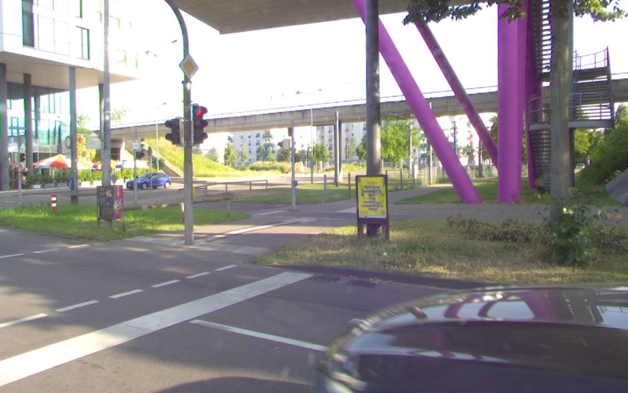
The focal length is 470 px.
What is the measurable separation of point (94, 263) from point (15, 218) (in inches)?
330

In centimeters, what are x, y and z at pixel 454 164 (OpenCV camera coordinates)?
(561, -125, 1896)

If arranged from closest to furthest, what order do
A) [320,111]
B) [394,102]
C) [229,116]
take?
[394,102] < [320,111] < [229,116]

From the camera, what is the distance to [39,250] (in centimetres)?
930

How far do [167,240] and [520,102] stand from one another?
15758 mm

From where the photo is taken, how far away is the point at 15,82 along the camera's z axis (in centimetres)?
4653

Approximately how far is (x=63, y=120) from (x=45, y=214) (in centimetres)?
4154

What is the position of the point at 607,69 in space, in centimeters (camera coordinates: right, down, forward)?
(1486, -621, 2426)

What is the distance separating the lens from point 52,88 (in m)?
50.3

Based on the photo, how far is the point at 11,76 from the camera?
43.9m

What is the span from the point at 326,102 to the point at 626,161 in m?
24.8

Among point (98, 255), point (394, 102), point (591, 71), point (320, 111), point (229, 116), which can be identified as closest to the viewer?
point (98, 255)

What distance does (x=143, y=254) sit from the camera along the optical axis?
9158 millimetres

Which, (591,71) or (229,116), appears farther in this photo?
(229,116)

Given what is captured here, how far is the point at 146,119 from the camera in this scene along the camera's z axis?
67.5 metres

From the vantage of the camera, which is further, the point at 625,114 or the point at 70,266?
the point at 625,114

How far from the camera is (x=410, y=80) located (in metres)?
19.7

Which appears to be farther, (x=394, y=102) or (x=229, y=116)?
(x=229, y=116)

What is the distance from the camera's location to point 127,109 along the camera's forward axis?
71589 mm

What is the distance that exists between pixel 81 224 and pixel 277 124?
118 feet

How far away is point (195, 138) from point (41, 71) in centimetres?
4026

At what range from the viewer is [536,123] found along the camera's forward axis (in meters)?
24.2

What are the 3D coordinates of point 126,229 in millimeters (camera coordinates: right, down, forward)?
(-4939, 834, 12041)
